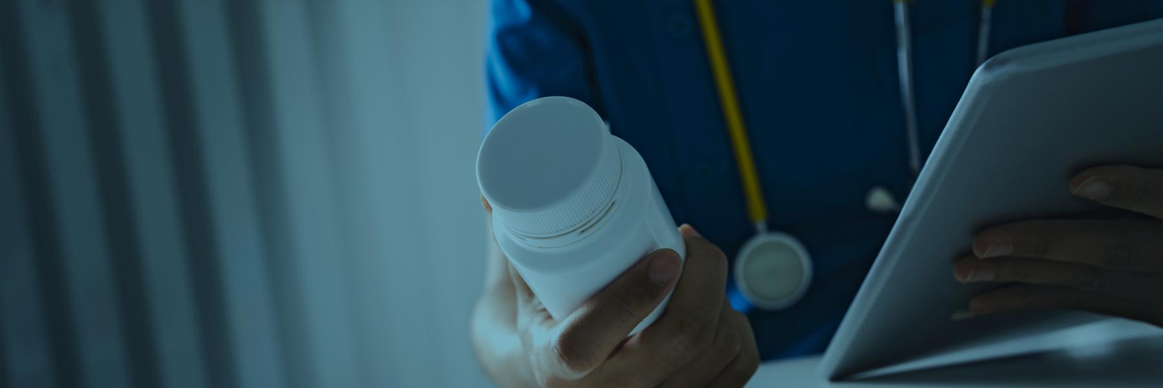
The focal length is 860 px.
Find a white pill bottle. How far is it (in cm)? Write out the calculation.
Pixel: (570, 202)
Endpoints: (514, 108), (647, 325)
Span in the image = √((647 - 514)² + (325 - 108)²) = 255 px
True span ≈ 7.8 cm
Depth = focal length × true span / span in the image = 860 × 7.8 / 255 = 26.3 cm
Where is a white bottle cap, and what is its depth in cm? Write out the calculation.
Pixel: (548, 167)
Endpoints: (490, 204), (605, 129)
Span in the image = √((605 - 490)² + (204 - 129)²) = 137 px
True span ≈ 4.2 cm
Depth = focal length × true span / span in the image = 860 × 4.2 / 137 = 26.4 cm
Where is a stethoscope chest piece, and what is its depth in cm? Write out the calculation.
Pixel: (773, 270)
Endpoints: (767, 232), (778, 309)
Span in the image = √((778 - 767)² + (309 - 232)²) = 78 px
True span ≈ 4.9 cm
Depth = focal length × true span / span in the image = 860 × 4.9 / 78 = 54.0 cm
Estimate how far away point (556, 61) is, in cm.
59.2
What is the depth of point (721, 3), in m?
0.588
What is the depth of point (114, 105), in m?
0.779
